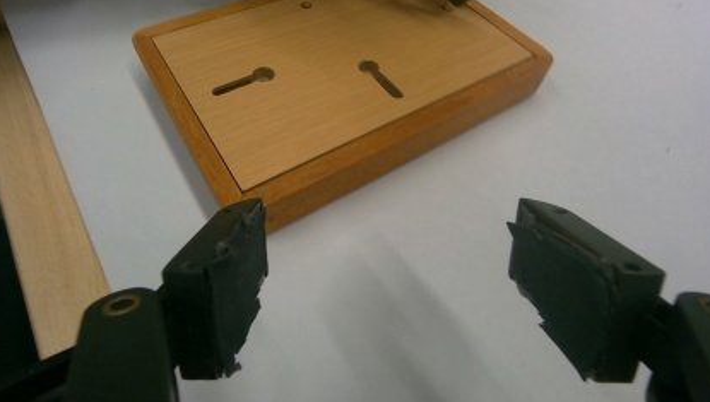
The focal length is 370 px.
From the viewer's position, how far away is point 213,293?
6.6 centimetres

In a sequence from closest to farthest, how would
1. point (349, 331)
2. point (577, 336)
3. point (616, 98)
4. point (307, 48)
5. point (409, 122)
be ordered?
point (577, 336)
point (349, 331)
point (409, 122)
point (307, 48)
point (616, 98)

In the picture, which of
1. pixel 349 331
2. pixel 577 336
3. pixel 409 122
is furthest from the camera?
pixel 409 122

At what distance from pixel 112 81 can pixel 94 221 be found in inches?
3.21

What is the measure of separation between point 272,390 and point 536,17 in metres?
0.26

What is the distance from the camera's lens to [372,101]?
159mm

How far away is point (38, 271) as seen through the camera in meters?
0.14

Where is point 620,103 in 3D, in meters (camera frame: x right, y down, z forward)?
(0.143, -0.052, 0.198)

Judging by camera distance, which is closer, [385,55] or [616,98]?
[385,55]

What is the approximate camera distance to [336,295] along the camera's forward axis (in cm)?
13.6

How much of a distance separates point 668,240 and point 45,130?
28.5cm

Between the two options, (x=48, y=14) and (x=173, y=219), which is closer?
(x=173, y=219)

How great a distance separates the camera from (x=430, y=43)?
0.595 ft

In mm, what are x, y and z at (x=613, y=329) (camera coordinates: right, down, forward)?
(46, 23, 65)

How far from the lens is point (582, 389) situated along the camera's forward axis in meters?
0.12

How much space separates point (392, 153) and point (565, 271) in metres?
0.09

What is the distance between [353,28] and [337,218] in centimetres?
9.8

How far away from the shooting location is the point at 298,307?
13.3 centimetres

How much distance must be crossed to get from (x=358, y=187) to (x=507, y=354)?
8.5 centimetres

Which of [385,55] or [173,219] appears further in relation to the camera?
[385,55]

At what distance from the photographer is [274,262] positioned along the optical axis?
14.2cm

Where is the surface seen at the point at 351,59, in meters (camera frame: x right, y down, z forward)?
(-0.002, -0.066, 0.172)

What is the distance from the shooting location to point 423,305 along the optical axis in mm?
135
